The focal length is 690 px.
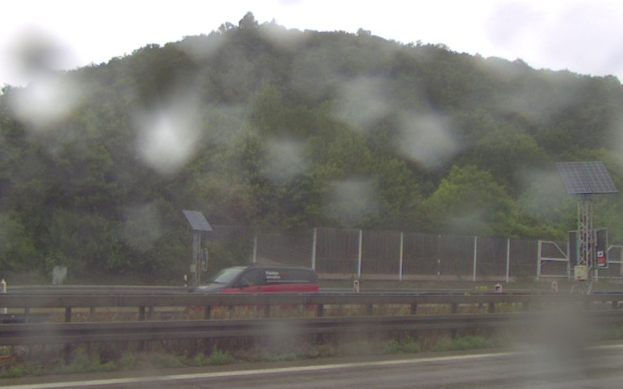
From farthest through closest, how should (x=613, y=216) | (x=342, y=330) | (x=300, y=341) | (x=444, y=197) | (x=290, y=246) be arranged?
(x=613, y=216) > (x=444, y=197) > (x=290, y=246) > (x=342, y=330) > (x=300, y=341)

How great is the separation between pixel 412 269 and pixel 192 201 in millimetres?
17416

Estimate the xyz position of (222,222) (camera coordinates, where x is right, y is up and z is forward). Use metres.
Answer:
(-5.83, -1.73, 44.85)

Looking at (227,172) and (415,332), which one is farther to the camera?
(227,172)

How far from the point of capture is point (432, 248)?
5398 cm

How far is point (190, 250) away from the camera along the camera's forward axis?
40834 mm

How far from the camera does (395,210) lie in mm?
52826

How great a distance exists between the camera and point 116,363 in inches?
401

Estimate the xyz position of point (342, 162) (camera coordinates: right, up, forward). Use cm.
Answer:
(206, 211, 5079)

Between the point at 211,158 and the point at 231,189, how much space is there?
5.05 m

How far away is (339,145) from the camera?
171ft

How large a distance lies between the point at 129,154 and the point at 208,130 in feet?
43.7

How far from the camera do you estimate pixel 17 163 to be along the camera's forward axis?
35.9 metres

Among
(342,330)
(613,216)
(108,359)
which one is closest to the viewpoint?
(108,359)

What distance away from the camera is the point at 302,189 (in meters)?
45.6

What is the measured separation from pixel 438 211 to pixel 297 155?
542 inches

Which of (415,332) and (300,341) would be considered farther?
(415,332)

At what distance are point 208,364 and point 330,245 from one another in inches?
1443

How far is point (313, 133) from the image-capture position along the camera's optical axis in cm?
7432

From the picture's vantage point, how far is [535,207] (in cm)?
8426

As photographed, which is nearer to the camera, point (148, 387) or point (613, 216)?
point (148, 387)

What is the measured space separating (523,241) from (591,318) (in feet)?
137

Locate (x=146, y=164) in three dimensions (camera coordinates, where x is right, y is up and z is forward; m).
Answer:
(-10.47, 1.90, 43.17)
